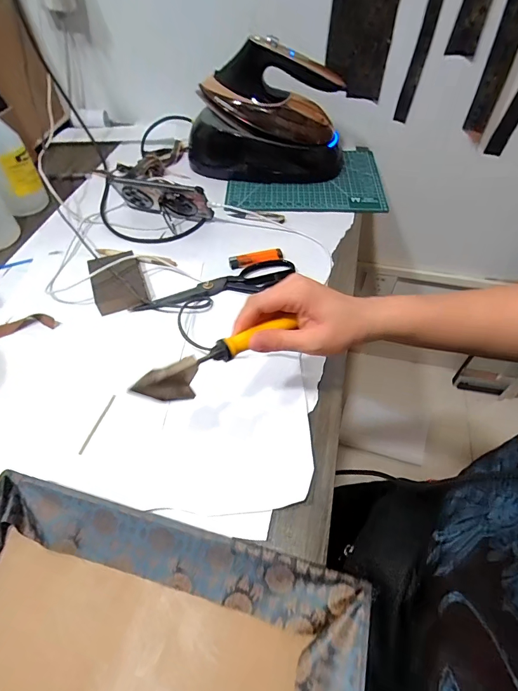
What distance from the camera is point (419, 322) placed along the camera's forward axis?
350 mm

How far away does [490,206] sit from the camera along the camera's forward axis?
952mm

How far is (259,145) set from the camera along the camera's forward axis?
26.34 inches

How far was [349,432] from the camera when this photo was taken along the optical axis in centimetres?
112.5

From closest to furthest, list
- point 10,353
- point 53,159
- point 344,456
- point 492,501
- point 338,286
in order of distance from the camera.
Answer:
point 492,501, point 10,353, point 338,286, point 53,159, point 344,456

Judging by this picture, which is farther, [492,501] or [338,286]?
[338,286]

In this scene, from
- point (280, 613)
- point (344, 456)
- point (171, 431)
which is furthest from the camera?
point (344, 456)

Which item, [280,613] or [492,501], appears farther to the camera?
[280,613]

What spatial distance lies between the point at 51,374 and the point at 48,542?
0.224m

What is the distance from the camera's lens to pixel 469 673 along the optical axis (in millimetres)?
187

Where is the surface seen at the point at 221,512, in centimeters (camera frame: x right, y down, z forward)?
(-3.7, 16.5, 36.3)

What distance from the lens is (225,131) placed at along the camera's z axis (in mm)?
687

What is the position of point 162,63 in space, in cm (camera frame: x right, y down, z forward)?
(-20.4, -59.4, 77.3)

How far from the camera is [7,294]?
1.759ft

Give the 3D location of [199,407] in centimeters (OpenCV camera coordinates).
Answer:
(-6.7, 7.0, 41.4)

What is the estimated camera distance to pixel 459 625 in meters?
0.202

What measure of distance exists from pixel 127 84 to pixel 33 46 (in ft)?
0.729

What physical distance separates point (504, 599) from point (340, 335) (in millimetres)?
206

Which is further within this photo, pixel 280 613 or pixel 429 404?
pixel 429 404

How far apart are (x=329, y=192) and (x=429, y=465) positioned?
34.28 inches

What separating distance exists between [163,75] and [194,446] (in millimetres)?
824

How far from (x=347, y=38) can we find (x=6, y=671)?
3.089 feet

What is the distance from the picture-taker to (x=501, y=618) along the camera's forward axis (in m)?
0.179
